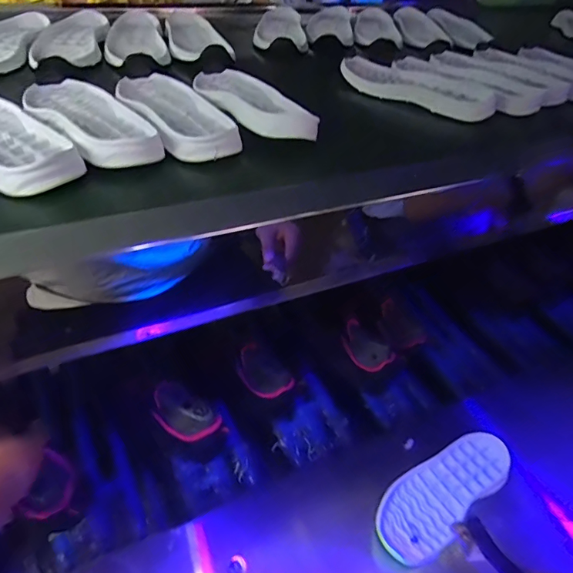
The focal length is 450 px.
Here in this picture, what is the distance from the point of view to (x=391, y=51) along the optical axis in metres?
0.741

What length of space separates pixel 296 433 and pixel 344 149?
1.519 feet

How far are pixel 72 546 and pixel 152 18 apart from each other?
2.432 ft

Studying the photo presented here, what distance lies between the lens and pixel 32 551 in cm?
48.1

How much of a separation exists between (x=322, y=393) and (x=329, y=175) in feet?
1.223

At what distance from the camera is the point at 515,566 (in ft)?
1.238

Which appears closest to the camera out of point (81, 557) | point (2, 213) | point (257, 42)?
point (2, 213)

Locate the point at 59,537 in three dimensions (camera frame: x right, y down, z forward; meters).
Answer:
(-0.250, 0.277, 0.498)

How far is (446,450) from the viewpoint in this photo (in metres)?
0.571

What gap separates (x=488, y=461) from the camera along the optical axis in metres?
0.565

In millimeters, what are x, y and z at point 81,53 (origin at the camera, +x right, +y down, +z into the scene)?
(-272, -309, 599)

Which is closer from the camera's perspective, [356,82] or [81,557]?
[81,557]

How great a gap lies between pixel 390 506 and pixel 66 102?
56.4 centimetres

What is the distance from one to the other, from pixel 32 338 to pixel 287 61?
76.3 centimetres

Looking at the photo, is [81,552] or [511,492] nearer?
[81,552]

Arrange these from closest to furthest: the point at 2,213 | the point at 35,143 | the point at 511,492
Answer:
the point at 2,213
the point at 35,143
the point at 511,492

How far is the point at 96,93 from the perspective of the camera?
0.486 m

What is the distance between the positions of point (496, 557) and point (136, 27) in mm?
807

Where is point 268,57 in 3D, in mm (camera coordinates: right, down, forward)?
(-28, -360, 709)

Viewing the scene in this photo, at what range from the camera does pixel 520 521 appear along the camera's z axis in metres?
1.087

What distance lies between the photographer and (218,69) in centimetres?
58.0

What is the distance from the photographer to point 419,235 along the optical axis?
966 mm

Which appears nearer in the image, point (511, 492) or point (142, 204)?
point (142, 204)
